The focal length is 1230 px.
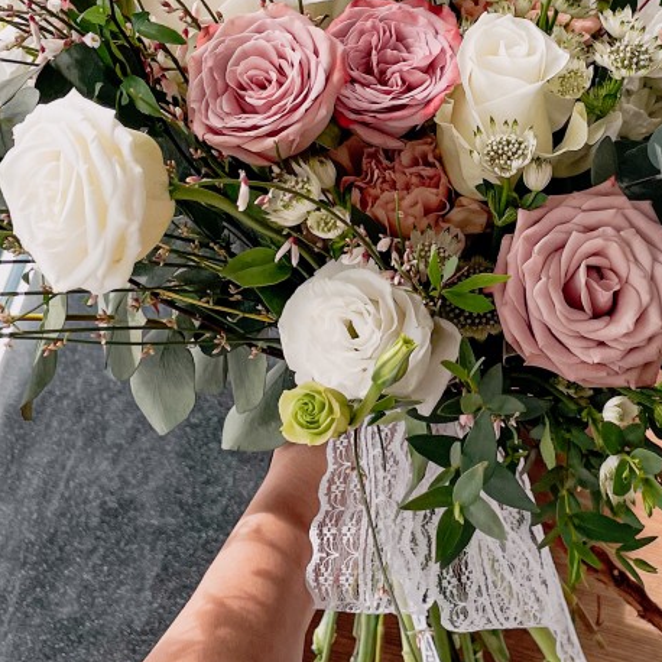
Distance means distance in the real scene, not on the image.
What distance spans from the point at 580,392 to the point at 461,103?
0.18m

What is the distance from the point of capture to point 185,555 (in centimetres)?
132

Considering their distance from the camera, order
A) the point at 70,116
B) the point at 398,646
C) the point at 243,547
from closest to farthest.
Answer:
1. the point at 70,116
2. the point at 243,547
3. the point at 398,646

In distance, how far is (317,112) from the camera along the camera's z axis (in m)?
0.57

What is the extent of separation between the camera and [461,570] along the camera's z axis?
0.86m

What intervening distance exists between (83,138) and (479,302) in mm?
202

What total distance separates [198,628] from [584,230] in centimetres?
41

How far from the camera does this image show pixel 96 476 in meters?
1.36

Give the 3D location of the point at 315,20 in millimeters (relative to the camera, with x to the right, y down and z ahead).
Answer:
(-8, -169, 662)

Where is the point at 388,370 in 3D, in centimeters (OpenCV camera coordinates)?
(3, 2, 58)

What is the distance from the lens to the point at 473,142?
0.60 m

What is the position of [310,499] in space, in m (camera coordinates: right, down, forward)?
(-0.01, 0.13, 0.94)

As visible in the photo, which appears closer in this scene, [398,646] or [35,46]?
[35,46]

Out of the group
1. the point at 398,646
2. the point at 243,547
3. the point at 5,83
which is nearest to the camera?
the point at 5,83

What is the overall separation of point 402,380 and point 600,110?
0.57ft

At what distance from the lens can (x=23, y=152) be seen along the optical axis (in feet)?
1.85

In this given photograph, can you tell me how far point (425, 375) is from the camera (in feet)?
2.14

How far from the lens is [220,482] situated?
1.37m

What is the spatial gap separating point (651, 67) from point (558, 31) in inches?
2.2

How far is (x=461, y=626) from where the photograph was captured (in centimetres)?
85

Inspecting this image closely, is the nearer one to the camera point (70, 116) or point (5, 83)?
point (70, 116)

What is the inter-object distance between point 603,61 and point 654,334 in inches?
5.7

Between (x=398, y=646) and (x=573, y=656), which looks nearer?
(x=573, y=656)
